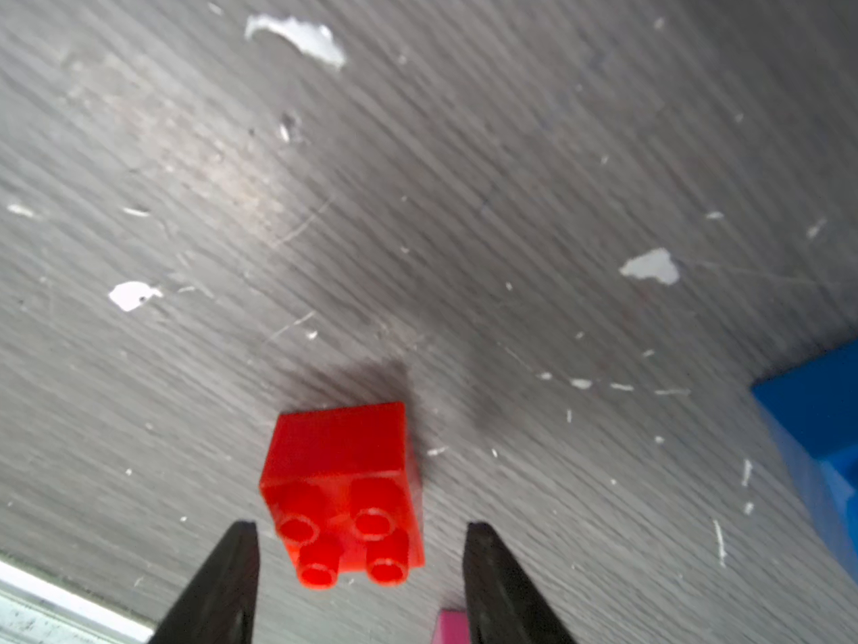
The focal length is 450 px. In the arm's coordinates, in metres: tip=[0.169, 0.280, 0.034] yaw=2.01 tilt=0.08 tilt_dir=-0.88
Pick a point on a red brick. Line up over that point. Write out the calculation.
Red brick: at (344, 465)
Where the gripper would land: (381, 536)
Error right in the picture: about -0.008 m
Error up in the picture: about 0.014 m
Picture right, in the arm's axes = (cos(yaw), sin(yaw)) = (cos(2.01), sin(2.01)) = (-0.425, 0.905)
Picture up, in the arm's axes = (-sin(yaw), cos(yaw)) = (-0.905, -0.425)
Move = error right * picture right + error up * picture up = -0.008 * (-0.425, 0.905) + 0.014 * (-0.905, -0.425) = (-0.009, -0.013) m
New position = tip + move = (0.169, 0.280) + (-0.009, -0.013) = (0.160, 0.267) m
Distance to move = sqrt((-0.009)^2 + (-0.013)^2) = 0.016 m
Already lined up (within 0.02 m)? 0.016 < 0.02, so yes
